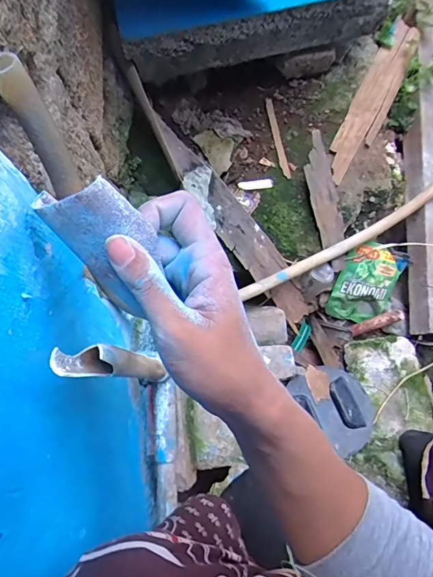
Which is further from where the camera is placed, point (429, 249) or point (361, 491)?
point (429, 249)

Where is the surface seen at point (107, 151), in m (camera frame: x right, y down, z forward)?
(-0.157, -0.197, 0.593)

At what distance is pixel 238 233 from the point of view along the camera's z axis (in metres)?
0.677

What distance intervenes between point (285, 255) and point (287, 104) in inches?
10.29

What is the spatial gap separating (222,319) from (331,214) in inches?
19.73

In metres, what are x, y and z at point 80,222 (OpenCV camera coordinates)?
(-0.072, -0.035, 0.217)

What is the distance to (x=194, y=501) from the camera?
1.453ft

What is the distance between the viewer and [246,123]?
2.337ft

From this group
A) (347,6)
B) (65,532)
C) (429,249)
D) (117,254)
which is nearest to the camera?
(117,254)

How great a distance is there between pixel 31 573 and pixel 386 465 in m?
0.534

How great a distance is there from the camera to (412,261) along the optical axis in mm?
704

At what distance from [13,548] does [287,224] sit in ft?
1.889

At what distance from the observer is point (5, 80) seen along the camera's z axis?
250 mm

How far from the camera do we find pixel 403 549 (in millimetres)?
282

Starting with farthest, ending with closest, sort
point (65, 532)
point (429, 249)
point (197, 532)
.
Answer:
1. point (429, 249)
2. point (197, 532)
3. point (65, 532)

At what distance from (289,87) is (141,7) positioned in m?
0.301

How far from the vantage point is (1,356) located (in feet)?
0.671

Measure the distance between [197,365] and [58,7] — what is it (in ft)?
1.332

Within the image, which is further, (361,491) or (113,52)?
(113,52)

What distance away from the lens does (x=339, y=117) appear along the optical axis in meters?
0.705

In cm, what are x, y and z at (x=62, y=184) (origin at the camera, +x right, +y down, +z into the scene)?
(-11.6, -7.9, 31.1)

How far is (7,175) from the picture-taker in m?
0.218
